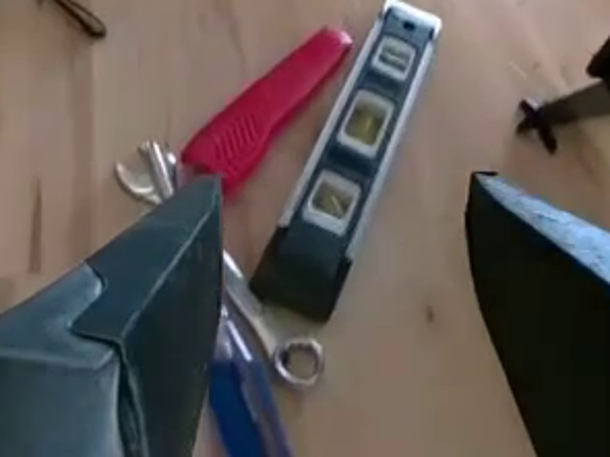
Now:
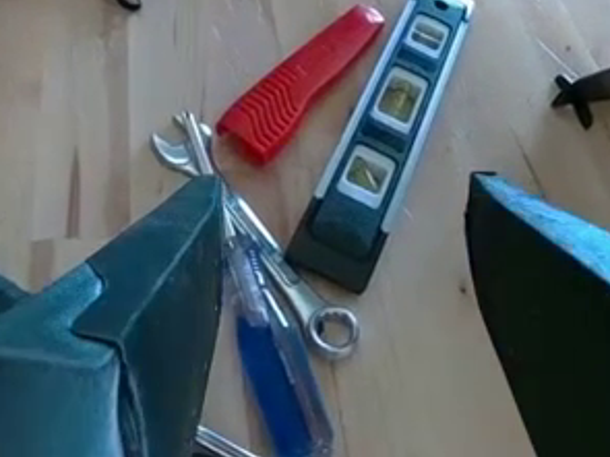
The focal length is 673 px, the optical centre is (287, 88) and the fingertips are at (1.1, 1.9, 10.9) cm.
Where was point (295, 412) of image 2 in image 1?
[258, 450]
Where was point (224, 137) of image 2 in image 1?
[189, 165]
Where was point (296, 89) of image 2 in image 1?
[262, 115]
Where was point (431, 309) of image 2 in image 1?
[393, 335]
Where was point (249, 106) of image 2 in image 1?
[214, 133]
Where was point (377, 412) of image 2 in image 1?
[342, 444]
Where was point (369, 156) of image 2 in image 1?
[335, 181]
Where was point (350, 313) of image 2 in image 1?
[315, 343]
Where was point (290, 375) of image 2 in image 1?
[253, 412]
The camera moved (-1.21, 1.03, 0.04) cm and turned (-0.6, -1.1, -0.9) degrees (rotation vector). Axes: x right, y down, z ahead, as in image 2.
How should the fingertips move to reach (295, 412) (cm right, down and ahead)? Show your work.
Match in image 1: (258, 450)
Lens distortion: small
Without the rotation = (258, 450) rotated by (0.6, 1.1, 0.9) degrees = (265, 440)
Disparity in x = 265 − 295 = -30 px
Pixels from centre = 265 − 287 = -22 px
Depth = (focal length × move right − pixels from centre × move ahead) / disparity = (673 × (-1.21) − (-22) × 0.04) / (-30) = (-814.33 − (-0.88)) / (-30) = -813.45 / (-30) = 27.1 cm
Right of the camera ≈ 0.3 cm
Down from the camera ≈ 13.2 cm
From the fingertips = (right, down, depth) − fingertips = (0.3, 13.2, 27.1) − (1.1, 1.9, 10.9) = (-0.8, 11.3, 16.2) cm
Between the fingers? no
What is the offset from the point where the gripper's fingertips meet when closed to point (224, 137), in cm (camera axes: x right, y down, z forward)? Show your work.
Match in image 1: (189, 165)
Lens distortion: small
Without the rotation = (189, 165) rotated by (0.6, 1.1, 0.9) degrees = (201, 156)
Disparity in x = 201 − 224 = -23 px
Pixels from centre = 201 − 287 = -86 px
Depth = (focal length × move right − pixels from centre × move ahead) / disparity = (673 × (-1.21) − (-86) × 0.04) / (-23) = (-814.33 − (-3.44)) / (-23) = -810.89 / (-23) = 35.3 cm
Right of the camera = (x − centre x) × depth / focal length = (224 − 287) × 35.3 / 673 = -3.3 cm
Down from the camera = (y − centre y) × depth / focal length = (137 − 88) × 35.3 / 673 = 2.6 cm
From the fingertips = (right, down, depth) − fingertips = (-3.3, 2.6, 35.3) − (1.1, 1.9, 10.9) = (-4.4, 0.7, 24.4) cm
Between the fingers? no
